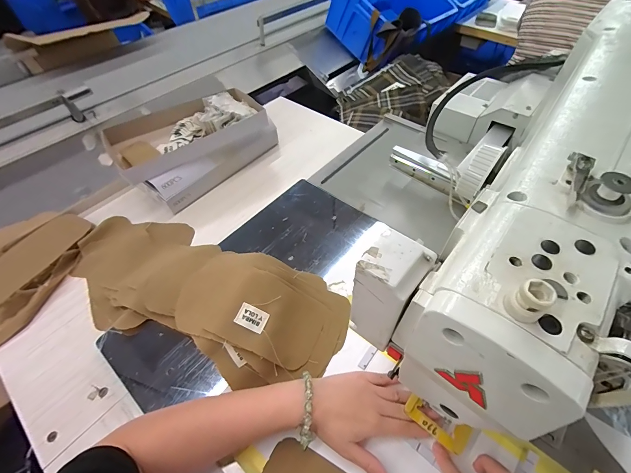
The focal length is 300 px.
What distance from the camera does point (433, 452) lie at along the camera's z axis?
0.35 m

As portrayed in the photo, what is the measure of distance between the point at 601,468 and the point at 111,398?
601 millimetres

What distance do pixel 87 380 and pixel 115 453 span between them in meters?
0.20

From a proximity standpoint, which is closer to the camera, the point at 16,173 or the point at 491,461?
the point at 491,461

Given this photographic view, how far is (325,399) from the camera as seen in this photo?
35.4cm

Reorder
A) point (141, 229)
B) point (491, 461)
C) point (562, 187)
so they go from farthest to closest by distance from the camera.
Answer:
point (141, 229) → point (491, 461) → point (562, 187)

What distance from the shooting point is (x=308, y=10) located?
1.33 meters

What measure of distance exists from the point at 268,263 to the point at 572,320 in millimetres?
353

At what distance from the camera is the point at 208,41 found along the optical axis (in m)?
1.48

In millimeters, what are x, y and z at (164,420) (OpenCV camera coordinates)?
(-164, 200, 330)

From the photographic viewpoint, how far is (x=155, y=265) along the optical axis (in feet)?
1.66

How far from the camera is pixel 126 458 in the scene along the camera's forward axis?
0.29 metres

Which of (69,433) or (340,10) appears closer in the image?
(69,433)

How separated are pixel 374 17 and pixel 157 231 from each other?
3.735 ft

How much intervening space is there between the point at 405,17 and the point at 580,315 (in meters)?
1.38

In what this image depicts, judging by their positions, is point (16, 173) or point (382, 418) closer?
point (382, 418)

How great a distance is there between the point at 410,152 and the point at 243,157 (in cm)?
35.7

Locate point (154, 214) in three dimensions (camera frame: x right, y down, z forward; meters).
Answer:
(-0.332, -0.046, 0.629)

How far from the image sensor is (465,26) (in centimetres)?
149.5

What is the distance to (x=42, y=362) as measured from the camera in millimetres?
442

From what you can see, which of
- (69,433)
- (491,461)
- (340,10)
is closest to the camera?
(491,461)

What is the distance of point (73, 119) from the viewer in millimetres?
881

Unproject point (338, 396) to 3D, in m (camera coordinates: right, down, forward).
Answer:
(0.027, 0.189, 0.359)
